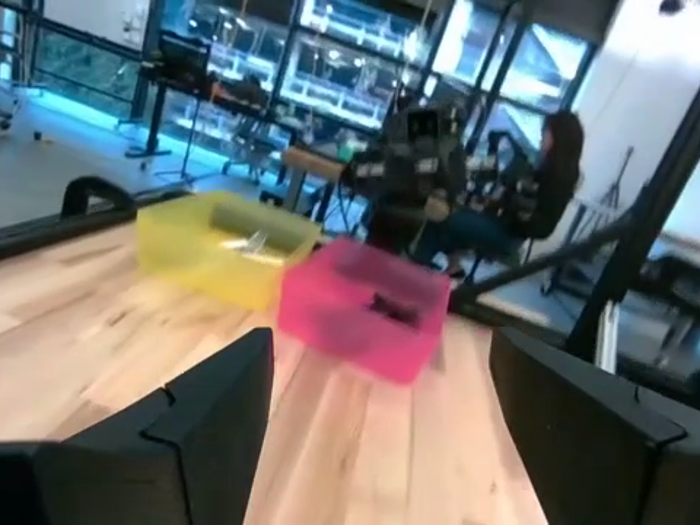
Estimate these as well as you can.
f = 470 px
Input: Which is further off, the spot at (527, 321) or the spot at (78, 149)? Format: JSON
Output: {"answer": "spot at (78, 149)"}
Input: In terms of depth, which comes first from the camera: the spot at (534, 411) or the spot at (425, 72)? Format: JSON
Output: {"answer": "spot at (534, 411)"}
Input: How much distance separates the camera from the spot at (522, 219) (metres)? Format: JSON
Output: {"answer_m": 2.37}
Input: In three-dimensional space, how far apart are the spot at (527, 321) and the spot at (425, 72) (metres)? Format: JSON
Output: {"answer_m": 3.91}
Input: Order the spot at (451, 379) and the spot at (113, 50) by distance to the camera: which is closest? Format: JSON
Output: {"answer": "spot at (451, 379)"}
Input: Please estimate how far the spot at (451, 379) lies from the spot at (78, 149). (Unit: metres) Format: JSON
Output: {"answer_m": 4.16}
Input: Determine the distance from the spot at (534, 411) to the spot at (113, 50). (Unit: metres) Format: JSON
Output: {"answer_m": 5.14}
